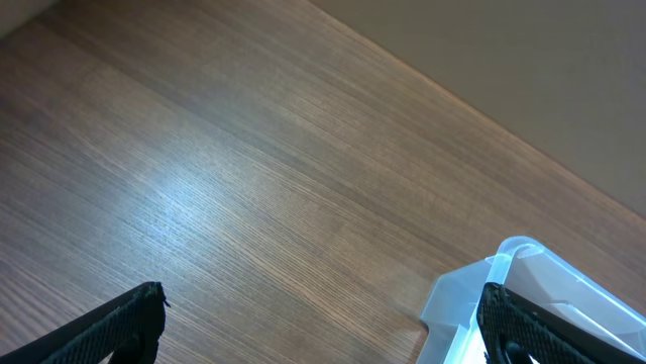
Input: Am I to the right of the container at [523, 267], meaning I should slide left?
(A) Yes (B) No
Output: B
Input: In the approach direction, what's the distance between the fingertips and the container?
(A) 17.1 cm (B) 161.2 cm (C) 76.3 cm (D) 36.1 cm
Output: A
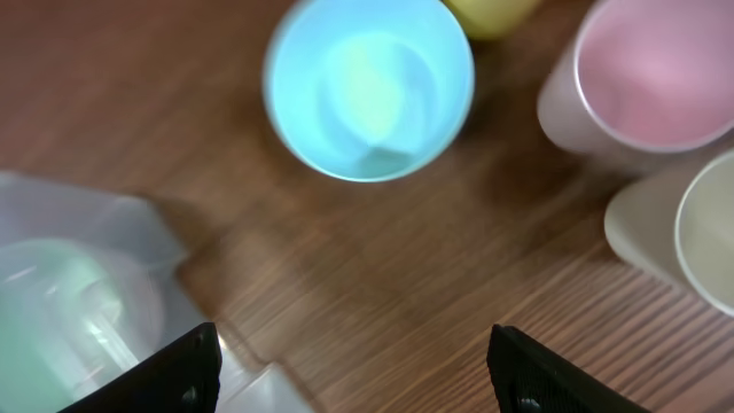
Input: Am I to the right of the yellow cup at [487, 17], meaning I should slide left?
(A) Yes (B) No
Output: B
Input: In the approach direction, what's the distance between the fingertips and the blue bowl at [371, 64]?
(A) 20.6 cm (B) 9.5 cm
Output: A
